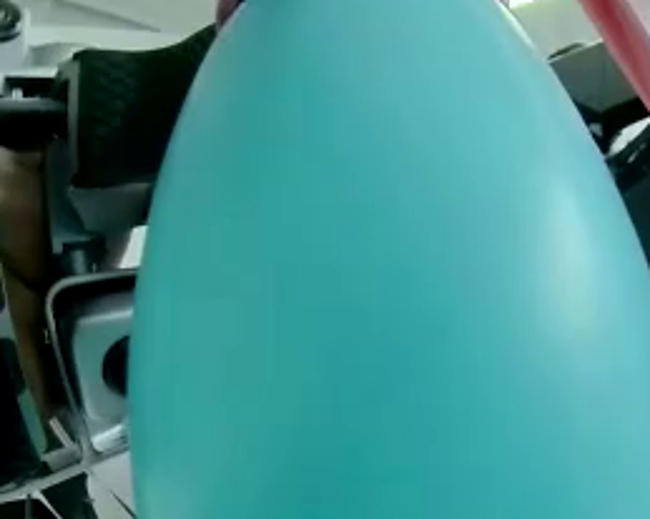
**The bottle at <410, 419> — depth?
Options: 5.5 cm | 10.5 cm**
5.5 cm

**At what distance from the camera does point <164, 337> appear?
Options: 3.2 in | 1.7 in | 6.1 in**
3.2 in

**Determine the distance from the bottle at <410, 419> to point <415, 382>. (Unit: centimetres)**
0.6 cm

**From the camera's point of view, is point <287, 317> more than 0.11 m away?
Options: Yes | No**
No

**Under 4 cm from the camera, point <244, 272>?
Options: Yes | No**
No

